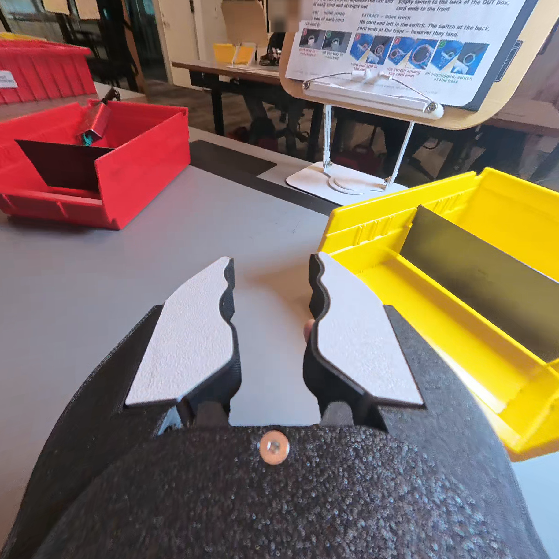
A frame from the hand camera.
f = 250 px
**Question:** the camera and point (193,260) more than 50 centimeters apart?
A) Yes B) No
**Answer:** B)

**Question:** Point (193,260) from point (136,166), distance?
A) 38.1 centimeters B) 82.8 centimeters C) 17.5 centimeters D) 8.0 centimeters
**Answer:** C)

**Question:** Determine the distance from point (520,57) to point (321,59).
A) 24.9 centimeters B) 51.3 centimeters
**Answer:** A)

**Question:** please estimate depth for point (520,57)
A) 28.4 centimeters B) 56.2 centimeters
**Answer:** A)

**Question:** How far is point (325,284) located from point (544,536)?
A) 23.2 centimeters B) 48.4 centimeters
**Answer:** A)

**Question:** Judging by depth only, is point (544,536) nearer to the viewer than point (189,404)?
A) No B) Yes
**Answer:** A)

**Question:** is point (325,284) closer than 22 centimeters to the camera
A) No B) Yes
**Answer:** B)

